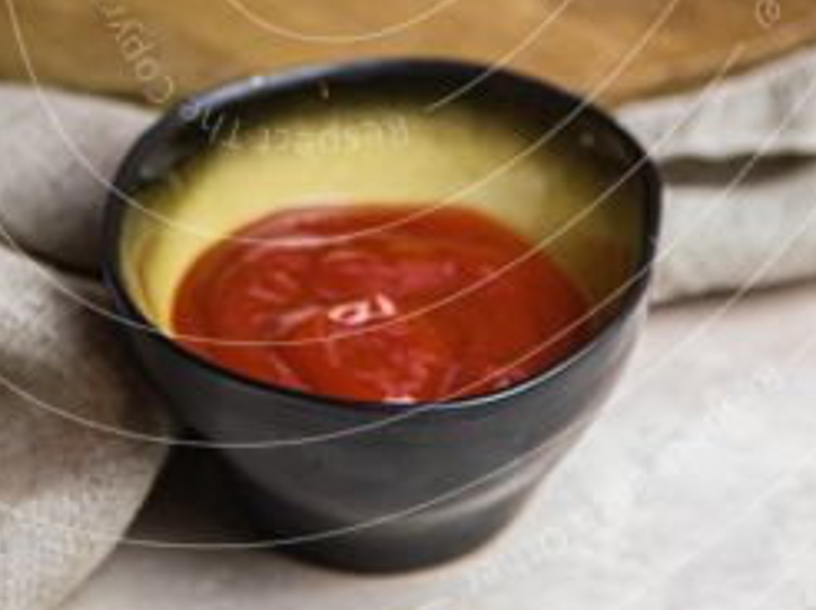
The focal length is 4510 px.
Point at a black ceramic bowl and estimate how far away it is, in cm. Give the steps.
Pixel: (383, 160)
Opposite edges: (263, 532), (502, 74)
Span in pixels = sqrt((502 - 263)**2 + (532 - 74)**2) = 517 px
Physical span ~ 7.2 cm
Distance from the camera = focal length * physical span / span in pixels = 4510 * 7.2 / 517 = 62.8 cm
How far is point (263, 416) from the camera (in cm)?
59.6
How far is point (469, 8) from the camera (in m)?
0.723
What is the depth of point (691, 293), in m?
0.680
